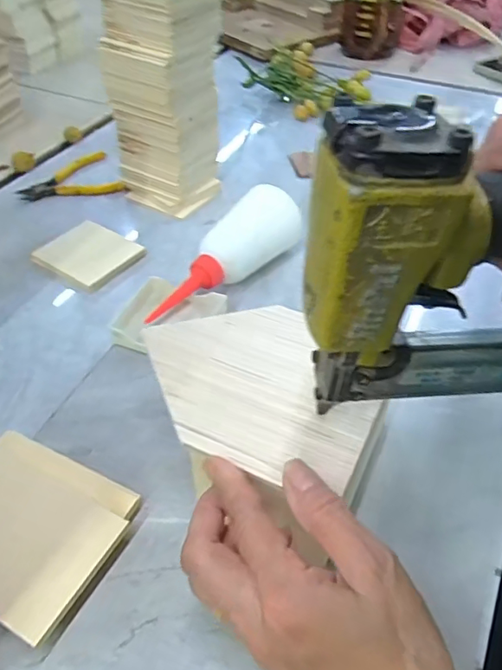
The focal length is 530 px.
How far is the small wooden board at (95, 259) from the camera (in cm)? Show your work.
Opposite edges: (31, 259), (145, 249)
Actual size across the view ≈ 11.3 cm
Size in the image = √((145 − 31)² + (259 − 249)²) = 114 px
Distance from the camera = focal length × actual size ÷ size in the image = 530 × 11.3 ÷ 114 = 52.5 cm
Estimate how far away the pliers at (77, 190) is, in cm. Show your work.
Opposite edges: (23, 200), (120, 181)
Actual size across the view ≈ 11.6 cm
Size in the image = √((120 − 23)² + (200 − 181)²) = 99 px
Distance from the camera = focal length × actual size ÷ size in the image = 530 × 11.6 ÷ 99 = 62.1 cm
